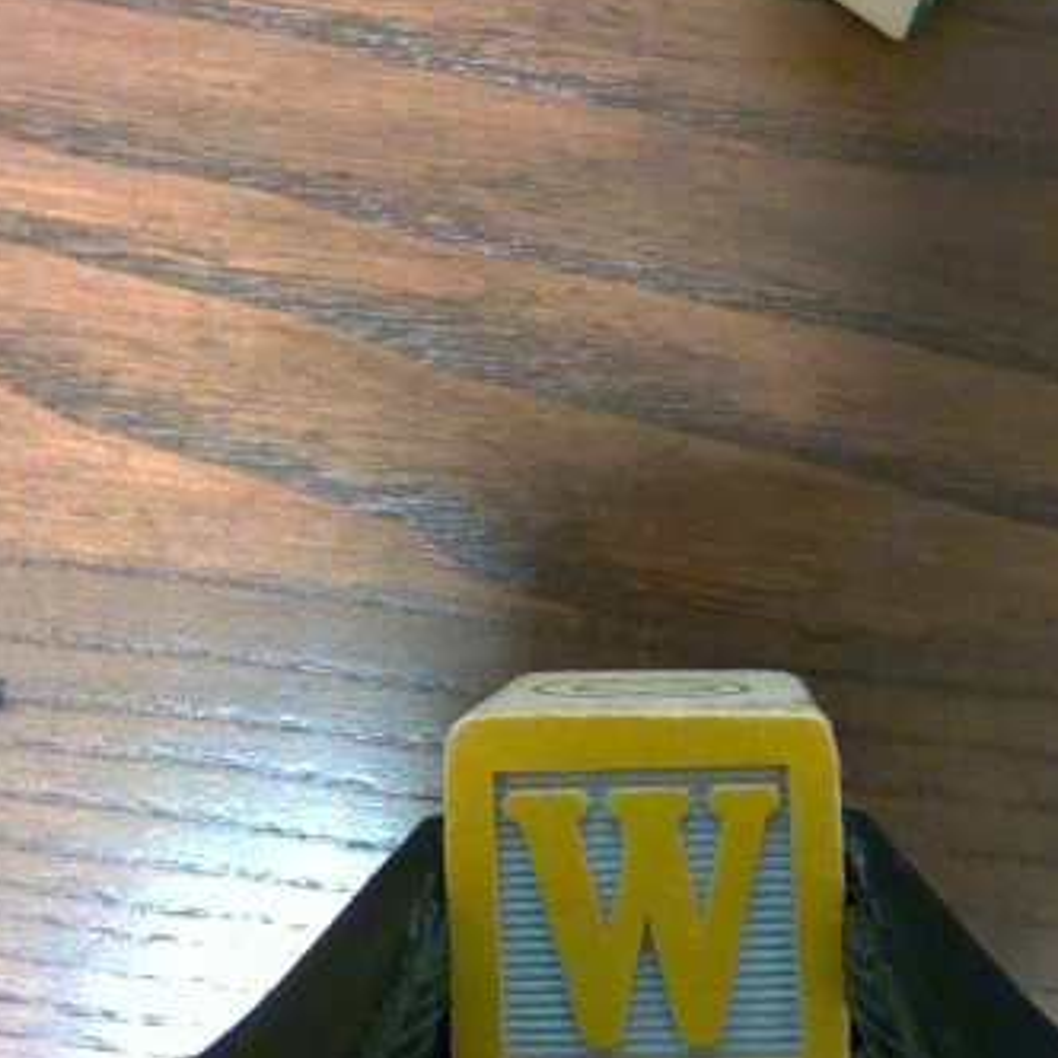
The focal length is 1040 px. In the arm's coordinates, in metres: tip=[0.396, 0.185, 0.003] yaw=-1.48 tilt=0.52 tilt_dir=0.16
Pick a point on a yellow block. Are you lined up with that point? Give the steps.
Yellow block: at (642, 782)
Spot straight below the gripper: (625, 903)
Error right in the image ≈ 0.001 m
Error up in the image ≈ 0.014 m
Image right, in the arm's axes = (cos(yaw), sin(yaw)) = (cos(-1.48), sin(-1.48)) = (0.091, -0.996)
Image up, in the arm's axes = (-sin(yaw), cos(yaw)) = (0.996, 0.091)
Move = error right × image right + error up × image up = 0.001 × (0.091, -0.996) + 0.014 × (0.996, 0.091) = (0.014, 0.000) m
New position = tip + move = (0.396, 0.185) + (0.014, 0.000) = (0.410, 0.185) m
Length of the move = √(0.014² + 0.000²) = 0.014 m
Lined up (within 0.02 m)? 0.014 < 0.02, so yes
